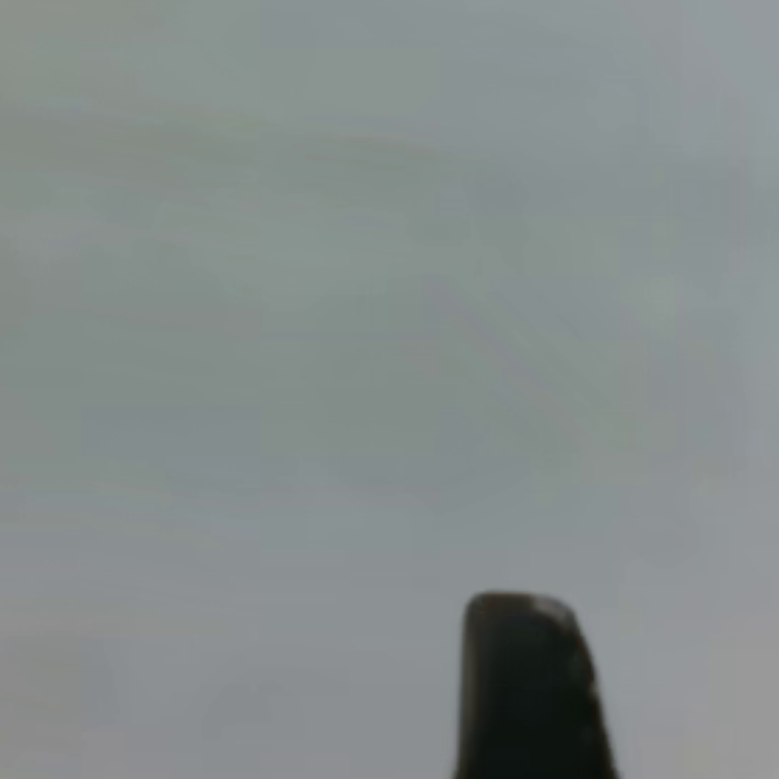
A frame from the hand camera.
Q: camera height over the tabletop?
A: It's 46.0 cm up.
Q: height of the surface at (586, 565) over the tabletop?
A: It's 0.0 cm up.
